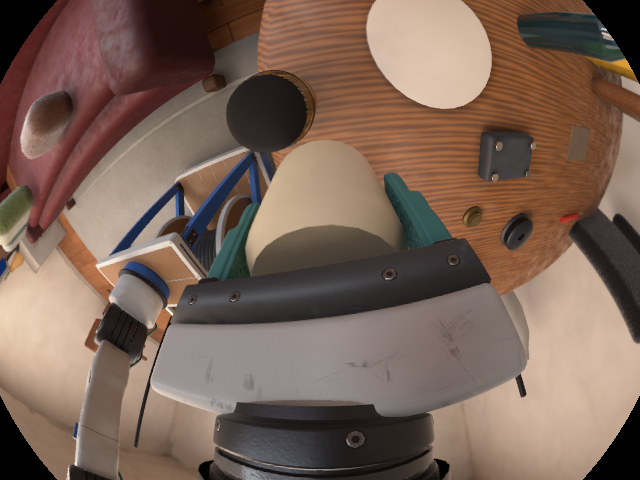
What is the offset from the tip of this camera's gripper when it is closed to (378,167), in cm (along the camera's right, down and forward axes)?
(9.3, -8.8, 17.4)

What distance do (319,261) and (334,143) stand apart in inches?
3.95

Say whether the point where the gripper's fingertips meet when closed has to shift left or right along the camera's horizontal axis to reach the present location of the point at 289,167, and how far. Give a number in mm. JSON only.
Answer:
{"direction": "left", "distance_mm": 20}

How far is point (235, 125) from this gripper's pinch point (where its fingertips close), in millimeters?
113

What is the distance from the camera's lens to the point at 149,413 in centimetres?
239.1

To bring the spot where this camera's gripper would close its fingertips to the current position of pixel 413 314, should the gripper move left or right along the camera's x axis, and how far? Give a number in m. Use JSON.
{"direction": "right", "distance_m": 0.022}

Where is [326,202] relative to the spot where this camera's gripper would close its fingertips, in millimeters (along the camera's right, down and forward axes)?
(1, 14, -65)

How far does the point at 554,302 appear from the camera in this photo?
0.844 metres

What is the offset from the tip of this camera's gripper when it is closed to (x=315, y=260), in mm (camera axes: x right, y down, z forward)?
(-3, 38, -58)

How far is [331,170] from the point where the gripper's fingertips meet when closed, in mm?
46

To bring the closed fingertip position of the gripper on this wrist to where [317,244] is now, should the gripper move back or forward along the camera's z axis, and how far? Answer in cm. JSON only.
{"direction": "back", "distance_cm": 6.3}

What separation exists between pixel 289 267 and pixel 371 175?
0.243ft

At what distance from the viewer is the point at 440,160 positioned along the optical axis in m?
0.308

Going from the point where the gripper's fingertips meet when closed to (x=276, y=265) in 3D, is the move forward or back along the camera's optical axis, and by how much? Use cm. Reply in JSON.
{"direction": "back", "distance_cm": 5.5}

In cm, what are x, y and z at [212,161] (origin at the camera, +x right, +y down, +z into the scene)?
(-54.4, -39.7, 94.2)

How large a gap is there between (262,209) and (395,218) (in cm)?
6.3

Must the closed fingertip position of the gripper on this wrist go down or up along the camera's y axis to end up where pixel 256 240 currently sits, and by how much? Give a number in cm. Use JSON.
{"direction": "down", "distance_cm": 2.9}

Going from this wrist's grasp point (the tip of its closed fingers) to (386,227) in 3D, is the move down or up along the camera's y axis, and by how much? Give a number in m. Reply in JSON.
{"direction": "down", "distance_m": 0.024}

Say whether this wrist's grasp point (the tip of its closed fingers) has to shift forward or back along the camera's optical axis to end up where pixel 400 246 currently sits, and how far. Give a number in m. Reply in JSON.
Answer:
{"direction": "back", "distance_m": 0.056}

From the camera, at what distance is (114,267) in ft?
1.513
